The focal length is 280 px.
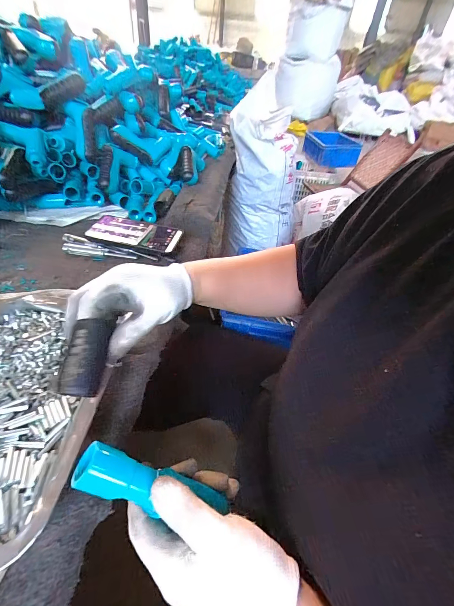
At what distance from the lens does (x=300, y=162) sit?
7.697ft

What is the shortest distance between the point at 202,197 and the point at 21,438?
0.531 metres

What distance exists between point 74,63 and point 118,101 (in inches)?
6.73

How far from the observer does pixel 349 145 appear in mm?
2398

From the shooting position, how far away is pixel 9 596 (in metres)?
0.188

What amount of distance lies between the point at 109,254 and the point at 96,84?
0.542 meters

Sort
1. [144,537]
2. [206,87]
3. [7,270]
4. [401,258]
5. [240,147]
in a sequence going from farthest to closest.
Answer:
[206,87] > [240,147] > [7,270] > [401,258] > [144,537]

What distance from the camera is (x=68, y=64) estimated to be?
2.287ft

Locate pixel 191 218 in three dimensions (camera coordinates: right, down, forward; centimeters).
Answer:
(-7.3, -17.3, 57.0)

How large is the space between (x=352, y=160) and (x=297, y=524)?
9.035ft

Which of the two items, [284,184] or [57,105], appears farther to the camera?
[284,184]

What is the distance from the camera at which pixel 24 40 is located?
659 mm

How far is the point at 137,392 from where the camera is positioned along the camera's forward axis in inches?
12.38

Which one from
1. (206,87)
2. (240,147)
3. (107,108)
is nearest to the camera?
(107,108)

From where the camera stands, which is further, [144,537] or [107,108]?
[107,108]

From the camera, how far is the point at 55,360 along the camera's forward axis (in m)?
0.314

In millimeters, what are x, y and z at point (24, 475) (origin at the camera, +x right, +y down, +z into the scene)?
(-167, 142, 230)

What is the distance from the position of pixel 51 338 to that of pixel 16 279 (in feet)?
0.604

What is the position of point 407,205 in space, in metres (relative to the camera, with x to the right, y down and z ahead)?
(0.146, -0.079, 0.226)

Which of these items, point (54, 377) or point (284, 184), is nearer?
point (54, 377)

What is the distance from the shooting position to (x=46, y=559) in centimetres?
20.3

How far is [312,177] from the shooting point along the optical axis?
83.67 inches

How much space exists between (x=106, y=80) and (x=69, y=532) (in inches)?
36.06
